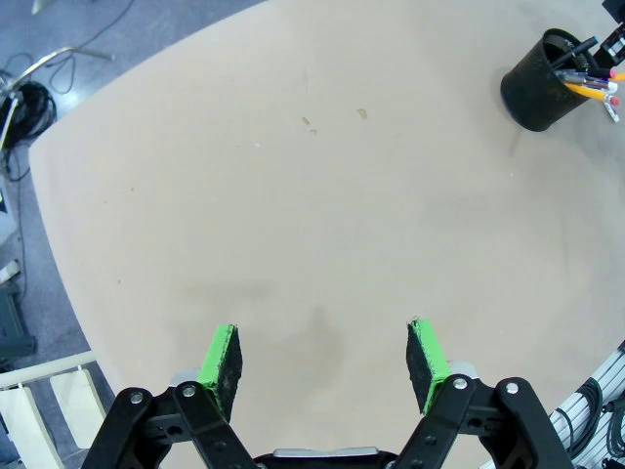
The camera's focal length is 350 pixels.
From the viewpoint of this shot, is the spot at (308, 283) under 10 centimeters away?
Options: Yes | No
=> No
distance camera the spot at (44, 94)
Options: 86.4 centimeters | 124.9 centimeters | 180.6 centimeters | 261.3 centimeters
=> 124.9 centimeters
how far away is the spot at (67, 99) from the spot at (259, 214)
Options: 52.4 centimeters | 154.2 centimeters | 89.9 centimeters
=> 154.2 centimeters
